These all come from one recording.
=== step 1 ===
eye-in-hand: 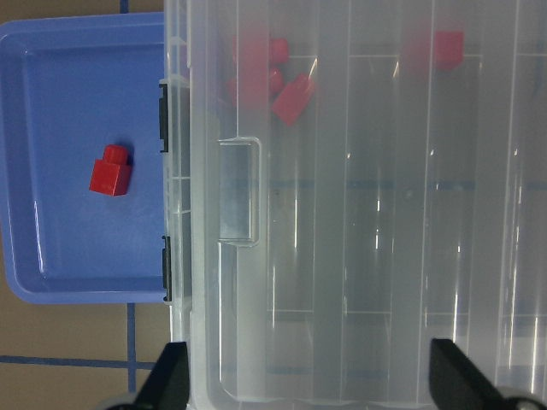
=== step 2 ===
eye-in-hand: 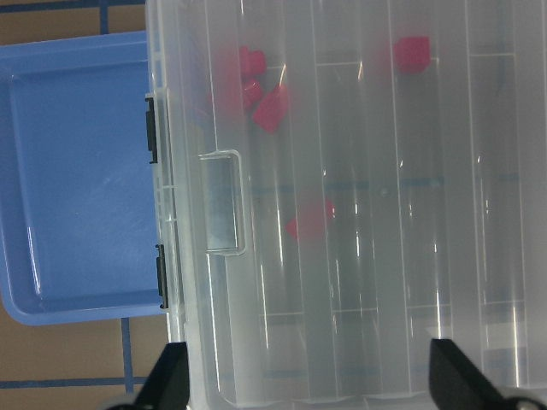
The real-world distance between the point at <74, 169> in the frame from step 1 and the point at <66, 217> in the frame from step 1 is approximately 61mm.
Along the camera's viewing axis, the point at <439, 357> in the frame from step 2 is 137mm out.
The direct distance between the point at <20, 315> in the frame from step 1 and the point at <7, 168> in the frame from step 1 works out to 192mm.
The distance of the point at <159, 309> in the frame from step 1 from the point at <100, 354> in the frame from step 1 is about 101mm.
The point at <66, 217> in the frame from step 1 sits 492mm from the camera.
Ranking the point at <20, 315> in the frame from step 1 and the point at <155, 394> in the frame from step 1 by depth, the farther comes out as the point at <20, 315> in the frame from step 1.
